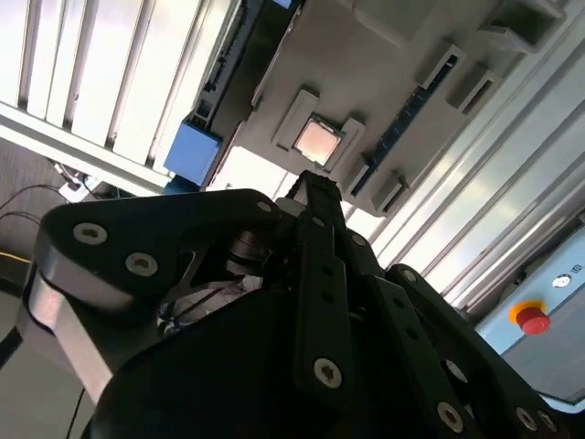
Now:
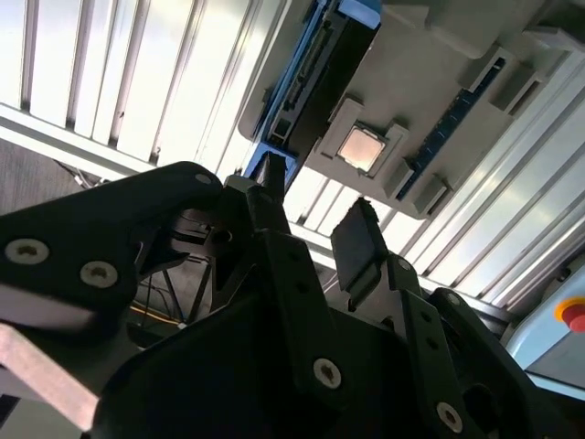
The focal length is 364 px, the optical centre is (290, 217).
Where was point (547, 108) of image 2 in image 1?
[503, 109]
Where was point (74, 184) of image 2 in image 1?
[54, 172]
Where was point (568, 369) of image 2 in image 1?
[524, 372]
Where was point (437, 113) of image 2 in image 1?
[394, 109]
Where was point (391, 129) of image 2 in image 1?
[347, 123]
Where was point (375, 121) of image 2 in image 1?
[331, 114]
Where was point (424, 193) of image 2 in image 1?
[382, 190]
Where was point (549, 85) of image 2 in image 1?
[505, 86]
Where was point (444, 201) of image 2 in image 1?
[401, 199]
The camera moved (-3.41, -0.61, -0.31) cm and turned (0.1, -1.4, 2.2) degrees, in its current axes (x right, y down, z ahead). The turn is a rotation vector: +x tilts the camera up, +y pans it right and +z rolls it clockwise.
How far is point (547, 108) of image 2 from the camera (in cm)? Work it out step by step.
Match in image 1: (503, 109)
Lens distortion: small
Without the rotation = (503, 109) rotated by (-0.1, 1.4, -2.2) degrees = (511, 100)
Shift in x = 511 - 547 = -36 px
Pixels from centre = 511 - 290 = 221 px
Depth = (focal length · move right - pixels from centre · move ahead) / shift = (364 · (-3.41) - 221 · (-0.31)) / (-36) = (-1241.24 - (-68.51)) / (-36) = -1172.73 / (-36) = 32.6 cm
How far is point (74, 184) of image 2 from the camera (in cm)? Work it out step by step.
Match in image 1: (54, 172)
Lens distortion: small
Without the rotation = (54, 172) rotated by (-0.1, 1.4, -2.2) degrees = (65, 182)
Shift in x = 65 - 74 = -9 px, too small to triangulate
Depth by eye ≈ 132.5 cm
